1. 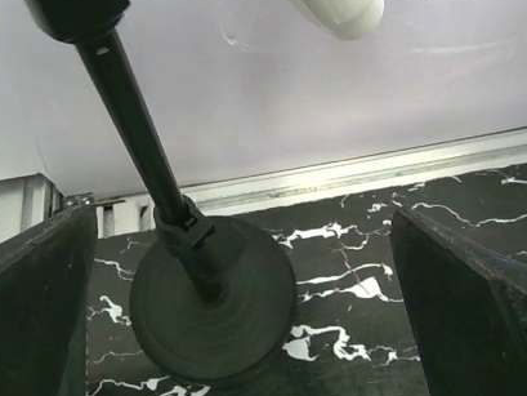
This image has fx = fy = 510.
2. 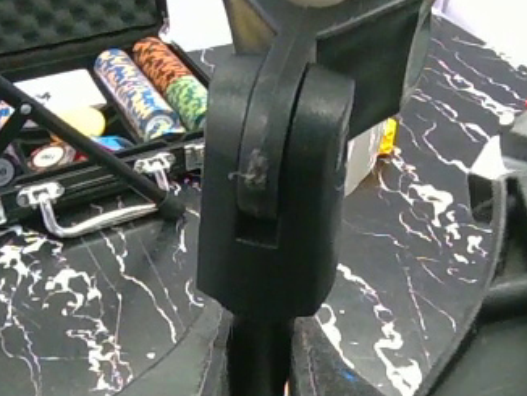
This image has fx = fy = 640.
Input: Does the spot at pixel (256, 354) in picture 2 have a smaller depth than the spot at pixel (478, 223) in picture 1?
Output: Yes
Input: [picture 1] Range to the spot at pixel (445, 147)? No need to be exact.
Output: Roughly 424 mm
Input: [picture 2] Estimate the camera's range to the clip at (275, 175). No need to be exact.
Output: Roughly 90 mm
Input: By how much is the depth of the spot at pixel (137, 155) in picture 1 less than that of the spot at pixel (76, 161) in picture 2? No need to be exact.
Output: 344 mm
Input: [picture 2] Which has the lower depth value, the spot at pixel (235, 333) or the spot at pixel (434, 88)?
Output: The spot at pixel (235, 333)
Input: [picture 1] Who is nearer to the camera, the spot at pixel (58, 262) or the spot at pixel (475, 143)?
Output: The spot at pixel (58, 262)
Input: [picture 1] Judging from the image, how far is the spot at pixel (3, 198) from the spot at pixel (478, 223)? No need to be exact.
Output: Roughly 372 mm
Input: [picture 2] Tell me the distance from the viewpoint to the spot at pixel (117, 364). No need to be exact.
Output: Roughly 410 mm
